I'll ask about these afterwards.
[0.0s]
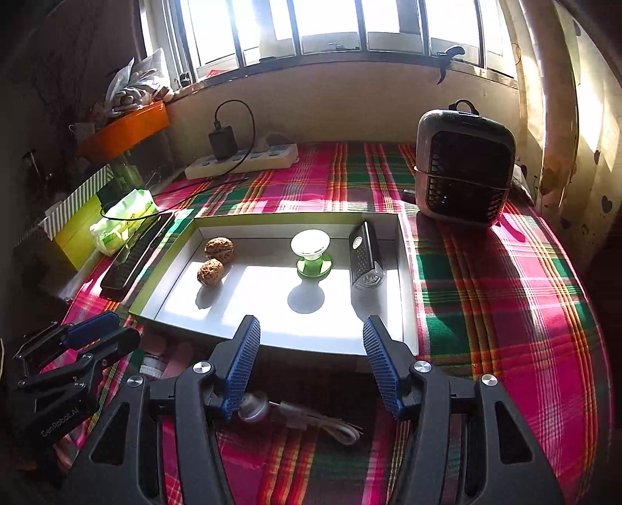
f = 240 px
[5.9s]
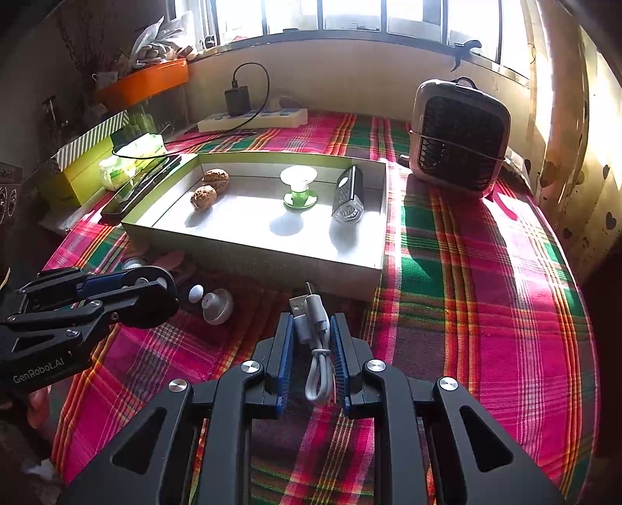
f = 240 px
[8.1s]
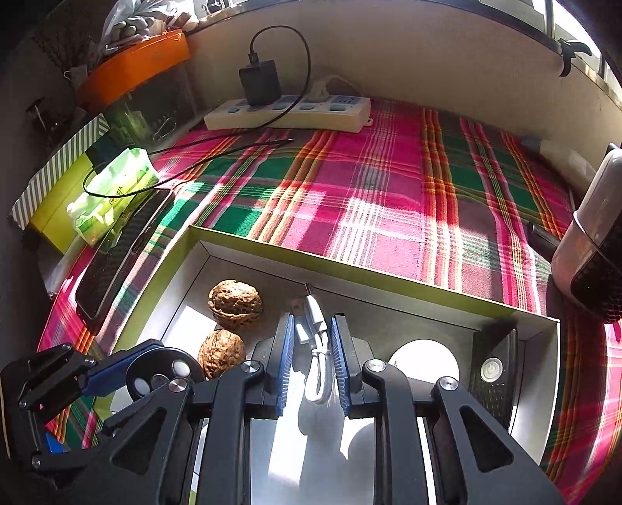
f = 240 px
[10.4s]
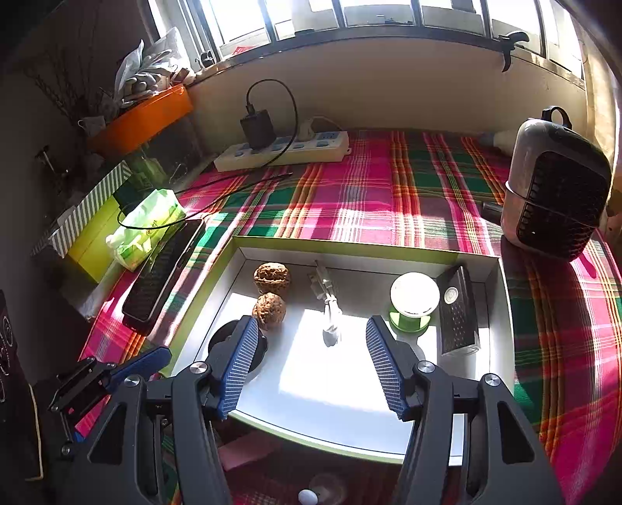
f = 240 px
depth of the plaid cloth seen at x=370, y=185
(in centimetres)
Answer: 28.8 centimetres
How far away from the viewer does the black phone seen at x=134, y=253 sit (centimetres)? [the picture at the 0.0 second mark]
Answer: 28.6 centimetres
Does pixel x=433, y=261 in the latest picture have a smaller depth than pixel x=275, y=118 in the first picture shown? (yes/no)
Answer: yes
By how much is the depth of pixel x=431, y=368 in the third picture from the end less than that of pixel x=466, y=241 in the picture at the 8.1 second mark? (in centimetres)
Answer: 2.6 centimetres
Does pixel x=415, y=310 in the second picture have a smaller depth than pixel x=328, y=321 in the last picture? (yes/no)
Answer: yes
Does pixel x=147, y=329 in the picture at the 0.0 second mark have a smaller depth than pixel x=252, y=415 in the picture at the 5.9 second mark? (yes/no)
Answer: no
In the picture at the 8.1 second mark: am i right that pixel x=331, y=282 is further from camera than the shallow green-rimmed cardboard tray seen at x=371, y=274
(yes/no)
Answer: yes
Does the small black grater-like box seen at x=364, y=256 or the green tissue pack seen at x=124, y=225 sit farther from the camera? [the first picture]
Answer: the green tissue pack
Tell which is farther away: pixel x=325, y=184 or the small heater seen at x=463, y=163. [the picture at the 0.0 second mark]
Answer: pixel x=325, y=184
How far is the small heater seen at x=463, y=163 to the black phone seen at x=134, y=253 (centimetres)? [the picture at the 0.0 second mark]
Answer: 43.7 centimetres
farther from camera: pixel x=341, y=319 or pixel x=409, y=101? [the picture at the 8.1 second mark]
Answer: pixel x=409, y=101
